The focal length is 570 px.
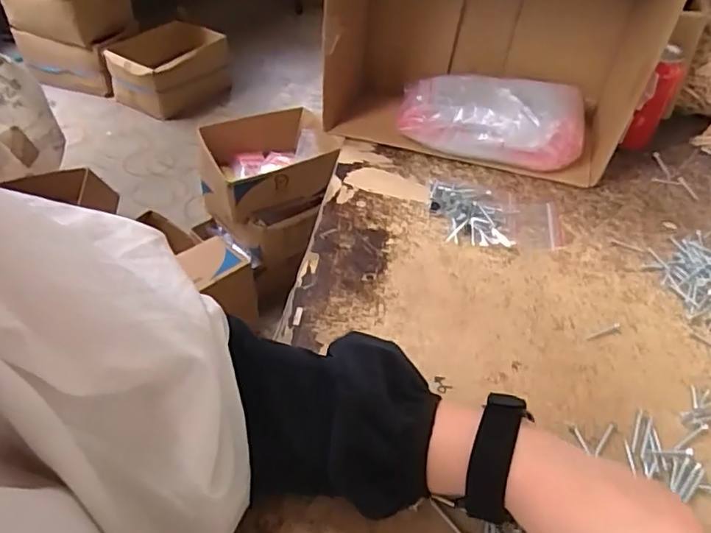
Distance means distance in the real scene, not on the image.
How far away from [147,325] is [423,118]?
1.457 ft

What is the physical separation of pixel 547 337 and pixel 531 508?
0.205 metres

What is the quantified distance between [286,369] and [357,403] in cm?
5.3

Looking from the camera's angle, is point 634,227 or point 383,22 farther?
point 383,22

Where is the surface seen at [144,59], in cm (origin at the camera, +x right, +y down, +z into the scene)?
(-85.3, -83.8, 231.6)

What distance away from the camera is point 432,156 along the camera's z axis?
66.0 cm

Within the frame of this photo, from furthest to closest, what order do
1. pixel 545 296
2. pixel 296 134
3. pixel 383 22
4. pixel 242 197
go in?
pixel 296 134 → pixel 242 197 → pixel 383 22 → pixel 545 296

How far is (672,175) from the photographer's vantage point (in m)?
0.671

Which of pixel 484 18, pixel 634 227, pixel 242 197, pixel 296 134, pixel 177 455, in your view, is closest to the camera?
pixel 177 455

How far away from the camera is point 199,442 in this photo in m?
0.278

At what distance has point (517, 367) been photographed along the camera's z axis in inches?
17.58

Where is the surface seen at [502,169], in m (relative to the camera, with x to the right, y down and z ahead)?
(0.166, -0.109, 0.646)

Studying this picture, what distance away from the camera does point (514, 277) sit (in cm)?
52.4

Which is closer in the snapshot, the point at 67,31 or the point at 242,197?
the point at 242,197

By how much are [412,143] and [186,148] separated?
1.497 m

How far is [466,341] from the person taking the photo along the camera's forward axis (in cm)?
46.3

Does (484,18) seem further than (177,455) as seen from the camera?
Yes

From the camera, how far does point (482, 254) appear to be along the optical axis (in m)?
0.544

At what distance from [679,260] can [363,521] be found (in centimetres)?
39.6

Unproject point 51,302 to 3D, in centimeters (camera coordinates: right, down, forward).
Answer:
(-12.8, 1.5, 24.1)

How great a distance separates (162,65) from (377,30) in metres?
1.813

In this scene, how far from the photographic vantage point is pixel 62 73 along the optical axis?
2293 mm

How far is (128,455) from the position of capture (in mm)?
287
